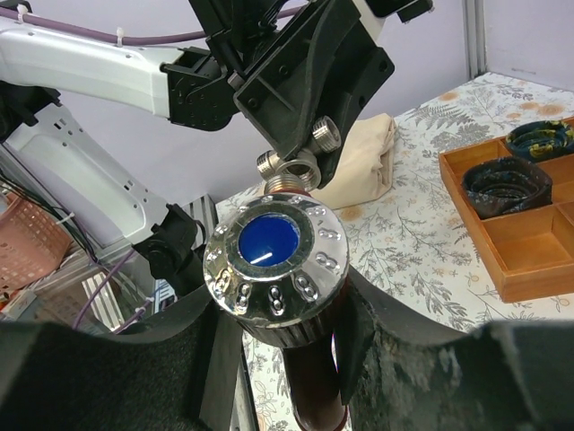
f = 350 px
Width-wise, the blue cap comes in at 1.5 cm.
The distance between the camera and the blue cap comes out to 8.3 cm.
